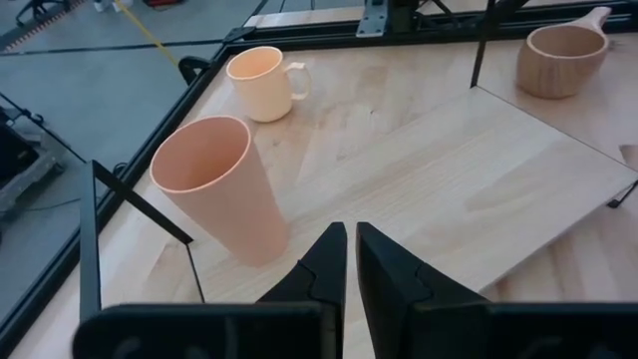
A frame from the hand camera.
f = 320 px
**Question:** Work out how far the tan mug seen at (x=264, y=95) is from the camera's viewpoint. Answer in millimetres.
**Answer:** 475 millimetres

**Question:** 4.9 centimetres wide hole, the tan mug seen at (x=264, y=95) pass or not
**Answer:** no

